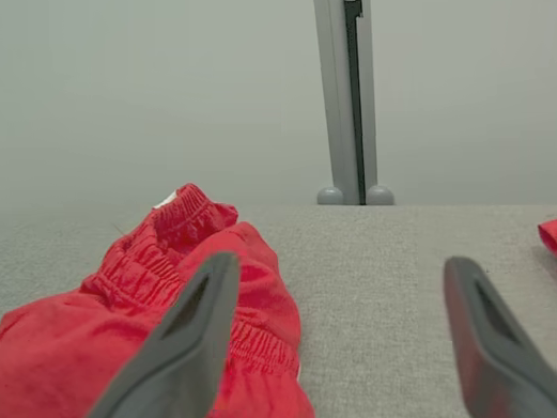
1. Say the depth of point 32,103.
The camera is separated from point 32,103 by 31 inches.
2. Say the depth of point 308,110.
The camera is separated from point 308,110 by 27 inches.
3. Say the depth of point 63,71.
The camera is separated from point 63,71 by 30 inches.
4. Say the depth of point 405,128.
The camera is separated from point 405,128 by 26 inches.
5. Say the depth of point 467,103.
The camera is separated from point 467,103 by 25 inches.
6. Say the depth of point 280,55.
The camera is separated from point 280,55 by 26 inches.
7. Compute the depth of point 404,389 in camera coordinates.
From the lens, point 404,389 is about 10 inches away.
